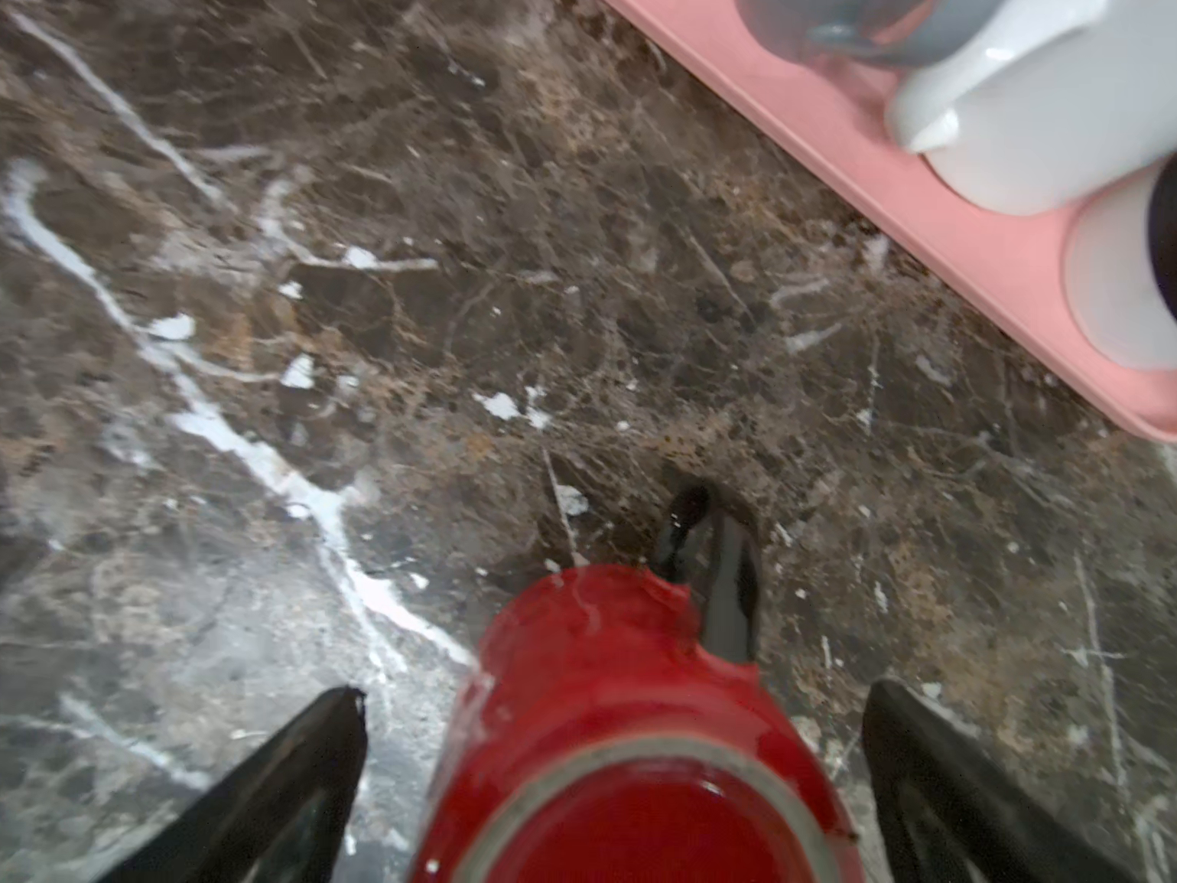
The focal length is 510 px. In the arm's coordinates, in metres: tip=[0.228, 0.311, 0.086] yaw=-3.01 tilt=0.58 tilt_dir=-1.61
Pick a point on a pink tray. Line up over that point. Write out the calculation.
Pink tray: at (998, 256)
Where the gripper would land: (607, 711)
Gap right in the picture ≈ 0.159 m
Gap up in the picture ≈ 0.118 m
Picture right, in the arm's axes = (cos(yaw), sin(yaw)) = (cos(-3.01), sin(-3.01)) = (-0.991, -0.131)
Picture up, in the arm's axes = (-sin(yaw), cos(yaw)) = (0.131, -0.991)
Move = gap right * picture right + gap up * picture up = 0.159 * (-0.991, -0.131) + 0.118 * (0.131, -0.991) = (-0.142, -0.138) m
Goal = tip + move = (0.228, 0.311) + (-0.142, -0.138) = (0.086, 0.173) m
Distance to move = sqrt((-0.142)^2 + (-0.138)^2) = 0.198 m
Lined up to begin with (within 0.02 m)? 0.198 >= 0.02, so no
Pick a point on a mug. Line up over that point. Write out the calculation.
Mug: at (1115, 62)
Where the gripper would land: (607, 711)
Gap right in the picture ≈ 0.132 m
Gap up in the picture ≈ 0.138 m
Picture right, in the arm's axes = (cos(yaw), sin(yaw)) = (cos(-3.01), sin(-3.01)) = (-0.991, -0.131)
Picture up, in the arm's axes = (-sin(yaw), cos(yaw)) = (0.131, -0.991)
Move = gap right * picture right + gap up * picture up = 0.132 * (-0.991, -0.131) + 0.138 * (0.131, -0.991) = (-0.113, -0.154) m
Goal = tip + move = (0.228, 0.311) + (-0.113, -0.154) = (0.115, 0.157) m
Distance to move = sqrt((-0.113)^2 + (-0.154)^2) = 0.191 m
Lined up to begin with (within 0.02 m)? 0.191 >= 0.02, so no
